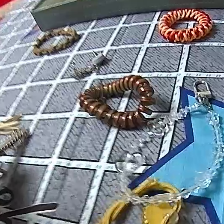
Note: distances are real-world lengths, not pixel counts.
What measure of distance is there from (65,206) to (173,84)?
11.8 cm

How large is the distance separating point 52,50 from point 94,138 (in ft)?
0.49

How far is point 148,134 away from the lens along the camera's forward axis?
173 millimetres

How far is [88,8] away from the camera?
0.30m

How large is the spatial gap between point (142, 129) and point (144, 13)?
171 millimetres

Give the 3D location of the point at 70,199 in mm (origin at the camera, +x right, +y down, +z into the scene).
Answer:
(-27, 54, 160)

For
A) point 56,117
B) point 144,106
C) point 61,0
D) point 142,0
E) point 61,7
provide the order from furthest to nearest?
1. point 61,0
2. point 61,7
3. point 142,0
4. point 56,117
5. point 144,106

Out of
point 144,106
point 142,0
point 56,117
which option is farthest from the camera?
point 142,0

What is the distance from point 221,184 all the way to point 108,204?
6.6cm

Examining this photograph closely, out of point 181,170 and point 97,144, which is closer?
point 181,170

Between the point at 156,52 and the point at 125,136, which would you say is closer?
the point at 125,136

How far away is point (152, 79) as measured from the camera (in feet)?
0.68

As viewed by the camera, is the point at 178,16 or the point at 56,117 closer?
the point at 56,117

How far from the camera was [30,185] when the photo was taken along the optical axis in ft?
0.58

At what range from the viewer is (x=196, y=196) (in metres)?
0.13

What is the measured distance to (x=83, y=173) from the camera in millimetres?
169

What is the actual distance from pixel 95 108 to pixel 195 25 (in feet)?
0.45

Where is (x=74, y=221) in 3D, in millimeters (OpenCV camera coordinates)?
(-24, 64, 148)

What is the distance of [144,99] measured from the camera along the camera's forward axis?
6.80 inches

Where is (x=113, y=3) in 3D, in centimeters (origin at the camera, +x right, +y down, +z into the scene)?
(-0.2, -12.7, 29.0)

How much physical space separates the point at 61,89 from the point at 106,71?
1.71 inches

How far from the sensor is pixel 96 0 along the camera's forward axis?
0.29 metres

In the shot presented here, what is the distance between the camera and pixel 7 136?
0.22 meters
